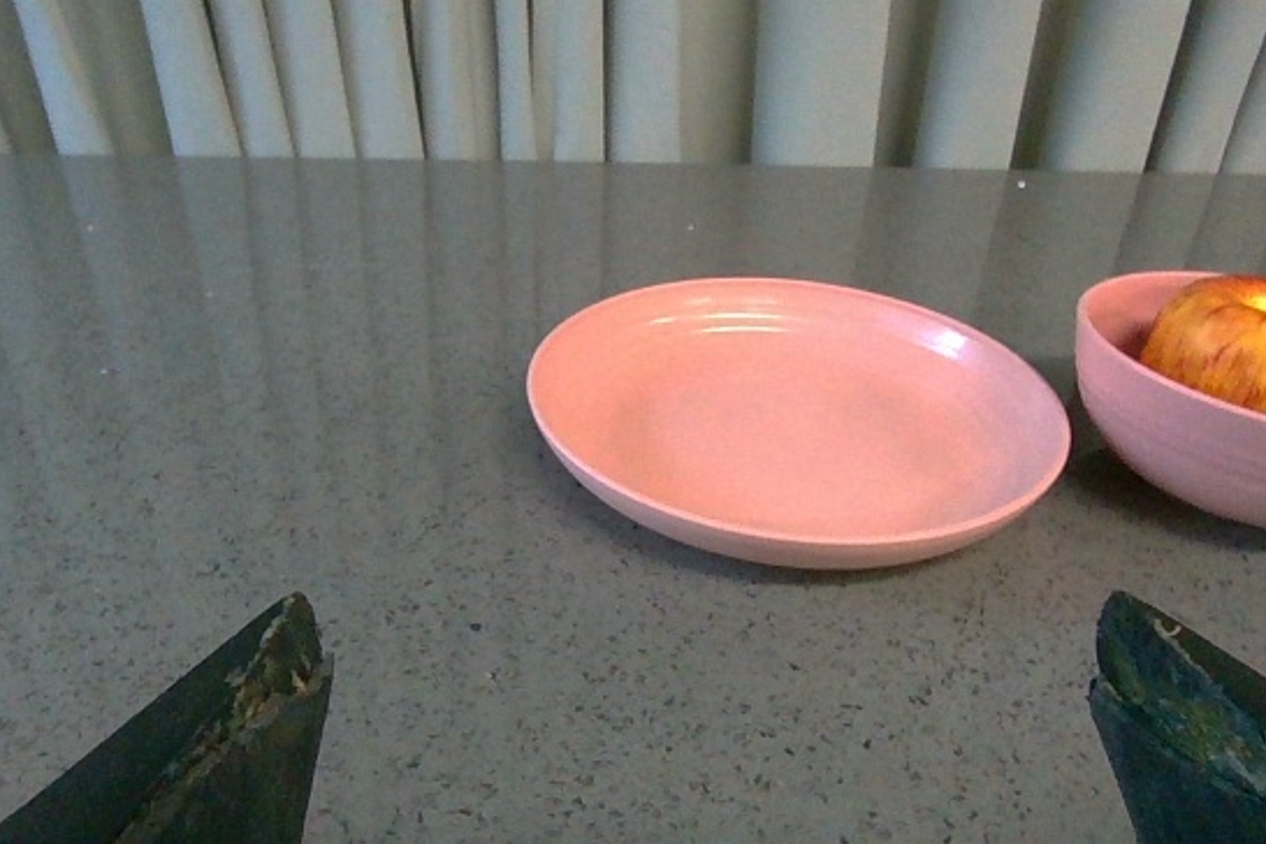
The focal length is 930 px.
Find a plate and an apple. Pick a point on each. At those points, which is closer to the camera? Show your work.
Plate: pixel (798, 423), depth: about 36.0 cm
Apple: pixel (1262, 342), depth: about 30.8 cm
Comparison: 30.8 < 36.0
Answer: apple
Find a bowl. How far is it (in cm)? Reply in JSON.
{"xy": [1246, 467], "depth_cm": 27.8}
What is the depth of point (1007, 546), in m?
0.30
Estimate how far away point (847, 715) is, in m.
0.24
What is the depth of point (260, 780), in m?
0.08
